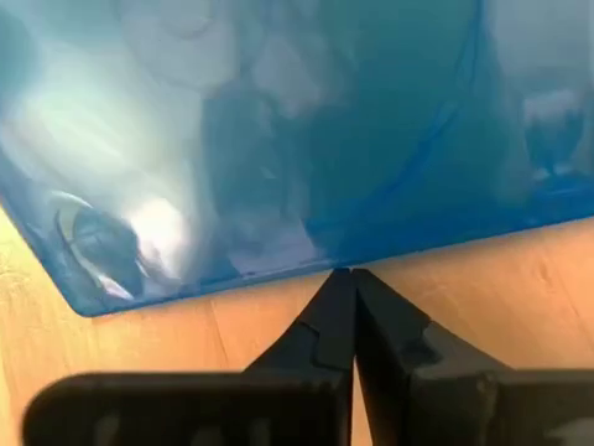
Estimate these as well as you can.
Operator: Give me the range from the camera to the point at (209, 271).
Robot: 123 millimeters
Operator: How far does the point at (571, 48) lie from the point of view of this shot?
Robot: 89 millimeters
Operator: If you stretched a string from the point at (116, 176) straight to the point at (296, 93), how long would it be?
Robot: 66 millimeters
